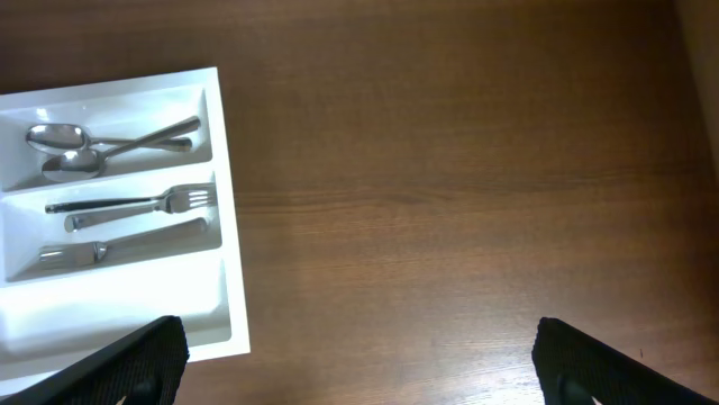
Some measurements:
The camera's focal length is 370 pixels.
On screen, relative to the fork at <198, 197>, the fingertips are lower.
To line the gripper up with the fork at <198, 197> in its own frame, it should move 20.2 centimeters to the left and 11.5 centimeters down.
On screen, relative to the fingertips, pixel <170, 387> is lower.
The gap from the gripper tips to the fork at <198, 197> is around 41.7 centimeters.
